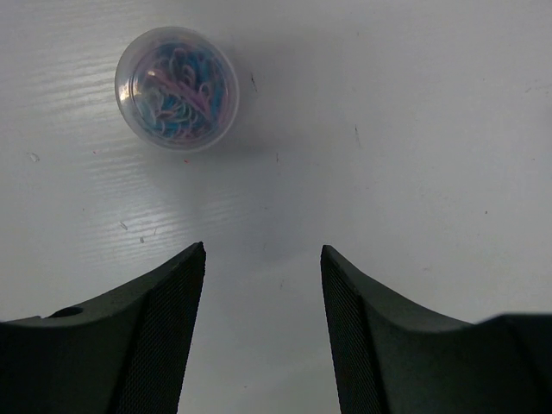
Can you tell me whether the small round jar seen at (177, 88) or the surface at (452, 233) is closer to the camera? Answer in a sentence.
Comparing the small round jar seen at (177, 88) and the surface at (452, 233), the smaller distance from the camera belongs to the small round jar seen at (177, 88).
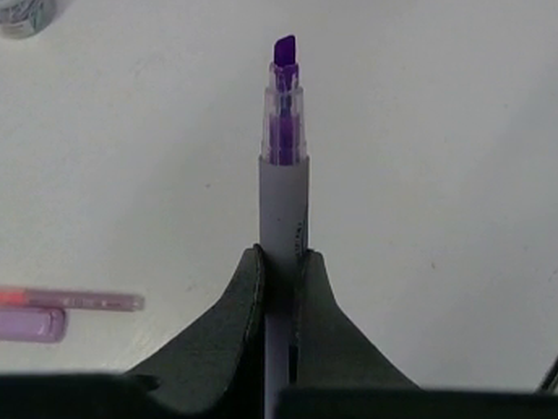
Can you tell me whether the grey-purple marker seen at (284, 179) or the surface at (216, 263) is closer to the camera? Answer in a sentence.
Comparing the grey-purple marker seen at (284, 179) and the surface at (216, 263), the smaller distance from the camera belongs to the grey-purple marker seen at (284, 179).
